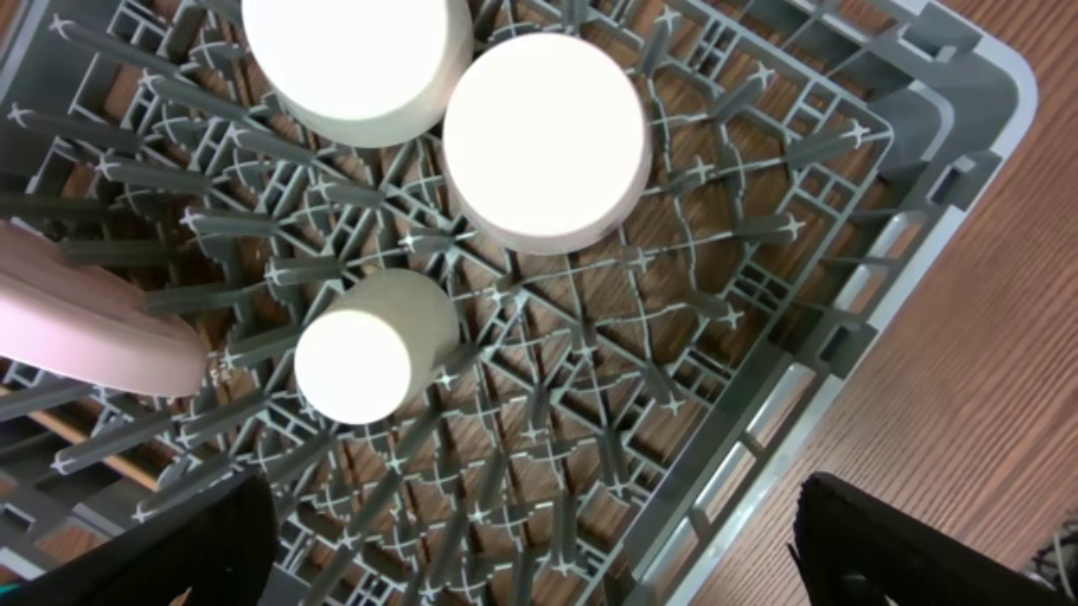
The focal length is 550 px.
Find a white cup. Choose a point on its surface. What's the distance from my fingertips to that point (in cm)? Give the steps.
Where the fingertips would meet: at (533, 501), depth: about 9.5 cm
White cup: at (373, 347), depth: about 25.7 cm
Forward = object depth - fingertip depth = 25.7 - 9.5 = 16.2 cm
Right of the fingertips: about -7.6 cm
Down from the fingertips: about -1.3 cm
Total distance = sqrt(forward^2 + right^2 + down^2) = sqrt(16.2^2 + (-7.6)^2 + (-1.3)^2) = 17.9 cm
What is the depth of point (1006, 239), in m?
0.345
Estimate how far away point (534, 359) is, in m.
0.360
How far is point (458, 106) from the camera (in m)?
0.261
